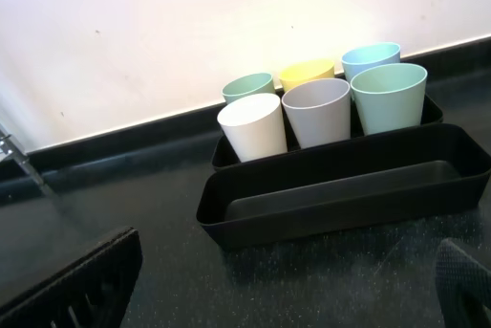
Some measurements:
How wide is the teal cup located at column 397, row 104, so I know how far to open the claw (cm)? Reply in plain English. The breadth of the teal cup located at column 397, row 104 is about 6.6 cm.
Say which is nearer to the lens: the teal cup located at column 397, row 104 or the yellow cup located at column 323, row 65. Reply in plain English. Between the teal cup located at column 397, row 104 and the yellow cup located at column 323, row 65, the lens is nearest to the teal cup.
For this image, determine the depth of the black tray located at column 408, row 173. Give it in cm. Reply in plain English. The black tray located at column 408, row 173 sits 32.0 cm from the camera.
